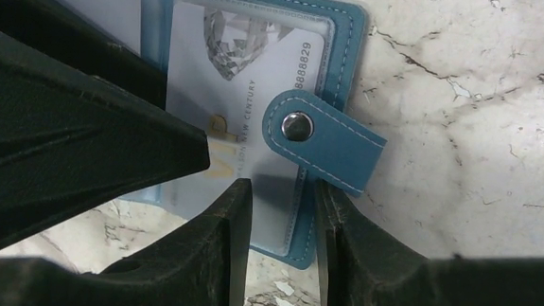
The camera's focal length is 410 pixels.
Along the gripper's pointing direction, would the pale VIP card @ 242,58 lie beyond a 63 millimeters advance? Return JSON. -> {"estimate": false}
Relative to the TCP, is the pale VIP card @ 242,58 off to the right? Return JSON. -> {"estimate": false}
